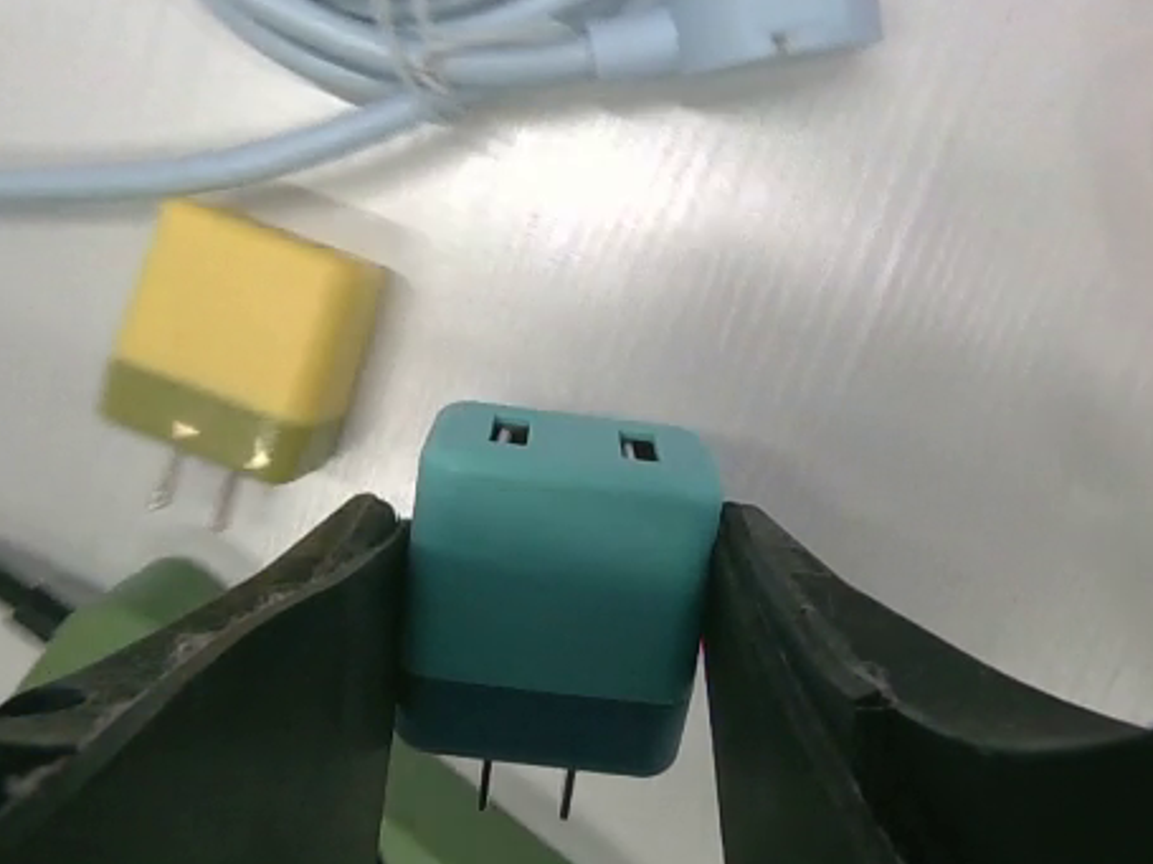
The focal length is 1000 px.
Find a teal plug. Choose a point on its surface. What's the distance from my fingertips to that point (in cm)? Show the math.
Where the fingertips would meet: pixel (554, 527), depth ≈ 14.9 cm
Teal plug: pixel (558, 627), depth ≈ 12.8 cm
Ahead = object depth - fingertip depth = 12.8 - 14.9 = -2.1 cm
Right of the fingertips ≈ 0.1 cm
Down from the fingertips ≈ 1.0 cm
Distance = sqrt(ahead^2 + right^2 + down^2) = sqrt((-2.1)^2 + 0.1^2 + 1.0^2) = 2.3 cm
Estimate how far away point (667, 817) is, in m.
0.21
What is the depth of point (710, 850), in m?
0.21
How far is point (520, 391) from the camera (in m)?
0.20
